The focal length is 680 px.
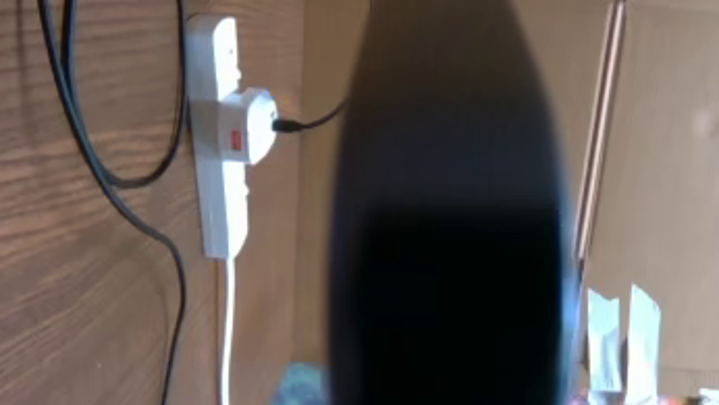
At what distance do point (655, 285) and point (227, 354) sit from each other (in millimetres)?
694

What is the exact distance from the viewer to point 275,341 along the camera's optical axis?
938 mm

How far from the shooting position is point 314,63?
98.9 cm

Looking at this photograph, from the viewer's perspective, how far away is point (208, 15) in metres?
0.538

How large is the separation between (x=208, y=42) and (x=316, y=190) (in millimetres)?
577

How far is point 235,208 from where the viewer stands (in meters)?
0.608

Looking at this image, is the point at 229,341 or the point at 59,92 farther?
the point at 229,341

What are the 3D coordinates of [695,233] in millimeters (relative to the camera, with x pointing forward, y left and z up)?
(1000, -525, -48)

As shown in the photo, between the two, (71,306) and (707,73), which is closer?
(71,306)

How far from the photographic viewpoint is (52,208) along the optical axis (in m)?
0.365

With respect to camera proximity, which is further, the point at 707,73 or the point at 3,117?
the point at 707,73

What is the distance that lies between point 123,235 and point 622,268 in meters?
0.813

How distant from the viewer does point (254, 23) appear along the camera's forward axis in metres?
0.710

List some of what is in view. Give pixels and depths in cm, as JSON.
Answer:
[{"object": "socket", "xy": [212, 206], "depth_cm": 59.0}, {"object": "charger", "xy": [246, 127], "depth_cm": 53.5}]

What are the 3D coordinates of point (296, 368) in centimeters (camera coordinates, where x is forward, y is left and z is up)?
(110.4, 10.0, -27.1)

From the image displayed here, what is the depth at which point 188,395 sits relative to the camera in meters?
0.594

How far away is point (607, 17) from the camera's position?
3.075 ft

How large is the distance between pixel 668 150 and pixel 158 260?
775 millimetres
